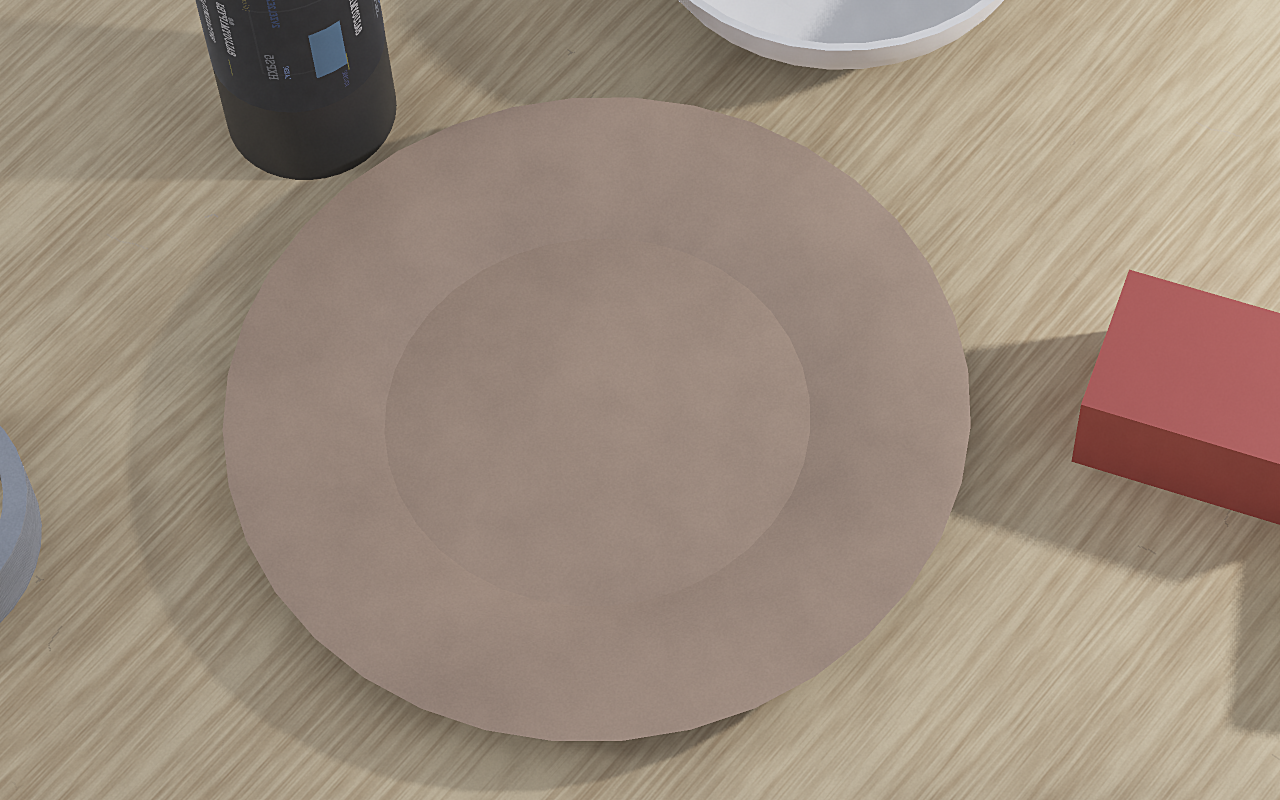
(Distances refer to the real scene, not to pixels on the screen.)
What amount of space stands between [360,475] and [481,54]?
178mm

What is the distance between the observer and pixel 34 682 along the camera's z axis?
0.994 meters

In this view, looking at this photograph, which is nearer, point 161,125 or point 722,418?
point 722,418

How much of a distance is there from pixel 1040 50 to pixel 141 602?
36.8 cm

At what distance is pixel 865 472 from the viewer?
1010mm

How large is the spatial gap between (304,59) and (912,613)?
26.8 centimetres

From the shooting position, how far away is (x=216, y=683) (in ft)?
3.254

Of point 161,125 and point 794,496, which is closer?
point 794,496

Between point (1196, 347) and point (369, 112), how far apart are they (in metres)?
0.291

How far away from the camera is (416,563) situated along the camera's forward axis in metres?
1.003

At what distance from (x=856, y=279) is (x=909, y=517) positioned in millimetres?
92

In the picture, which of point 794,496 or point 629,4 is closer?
point 794,496

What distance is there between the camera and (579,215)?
3.510 ft

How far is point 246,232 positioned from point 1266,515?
0.356 meters

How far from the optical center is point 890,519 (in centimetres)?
99.9

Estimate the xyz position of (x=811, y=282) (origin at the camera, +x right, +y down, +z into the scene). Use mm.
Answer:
(57, -39, 1050)

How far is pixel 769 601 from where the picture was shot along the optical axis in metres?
0.988

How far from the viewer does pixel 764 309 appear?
3.448 ft

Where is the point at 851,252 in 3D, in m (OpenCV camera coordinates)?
(0.071, -0.049, 1.052)

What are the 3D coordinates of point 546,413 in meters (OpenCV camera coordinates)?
(-0.031, 0.004, 1.033)

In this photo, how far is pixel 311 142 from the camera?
1.071 m
